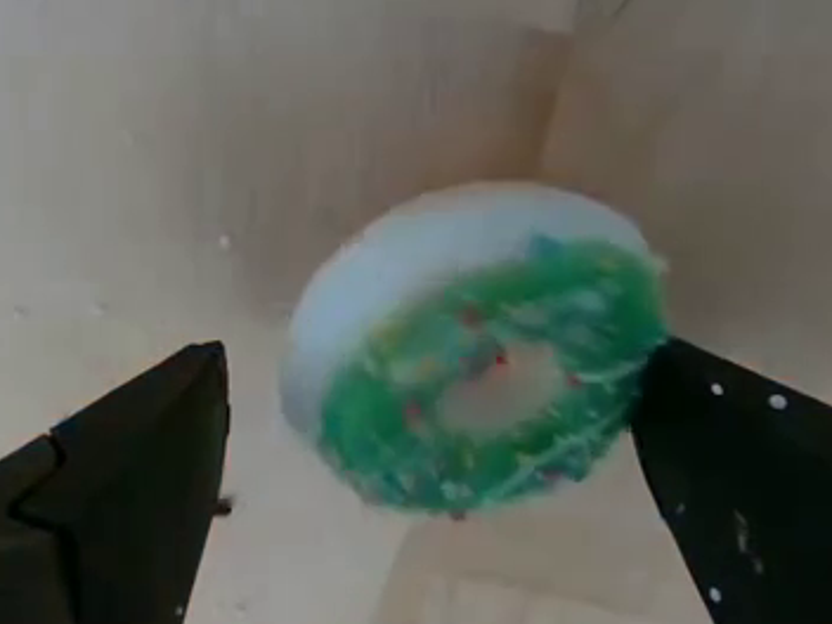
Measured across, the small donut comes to 46 millimeters.
